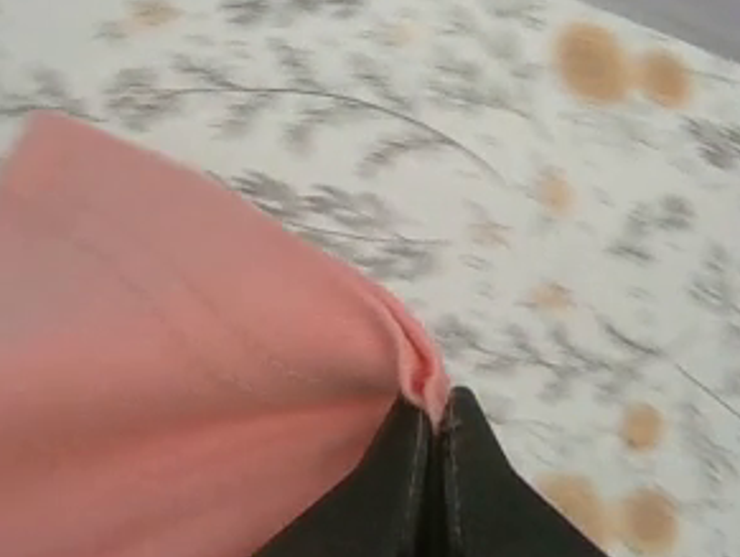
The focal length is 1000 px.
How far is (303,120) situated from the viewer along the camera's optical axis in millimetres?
388

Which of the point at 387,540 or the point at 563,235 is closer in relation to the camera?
the point at 387,540

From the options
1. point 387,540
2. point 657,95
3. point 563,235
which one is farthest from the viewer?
point 657,95

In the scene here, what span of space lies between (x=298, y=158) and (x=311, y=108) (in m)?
0.022

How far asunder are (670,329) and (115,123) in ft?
0.803

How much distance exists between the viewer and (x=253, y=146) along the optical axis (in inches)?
14.90

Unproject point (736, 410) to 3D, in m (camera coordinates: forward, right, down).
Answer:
(0.434, 0.163, 0.059)

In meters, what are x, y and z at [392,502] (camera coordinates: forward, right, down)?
(0.098, 0.002, 0.022)

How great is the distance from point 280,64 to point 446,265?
101mm

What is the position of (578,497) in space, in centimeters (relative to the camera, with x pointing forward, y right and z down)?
(39.7, 8.4, 8.8)

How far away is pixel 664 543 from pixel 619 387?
0.219 ft

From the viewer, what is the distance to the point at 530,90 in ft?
1.412

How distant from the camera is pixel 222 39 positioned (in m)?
0.383

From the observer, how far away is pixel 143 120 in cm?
36.6

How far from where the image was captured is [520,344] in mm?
402

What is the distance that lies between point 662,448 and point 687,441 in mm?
14

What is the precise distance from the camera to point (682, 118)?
45.9 cm

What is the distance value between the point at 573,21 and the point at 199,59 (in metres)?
0.174

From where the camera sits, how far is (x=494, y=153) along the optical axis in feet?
1.367

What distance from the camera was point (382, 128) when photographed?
1.312 feet

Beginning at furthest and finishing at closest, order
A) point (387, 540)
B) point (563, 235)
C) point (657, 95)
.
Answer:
point (657, 95), point (563, 235), point (387, 540)
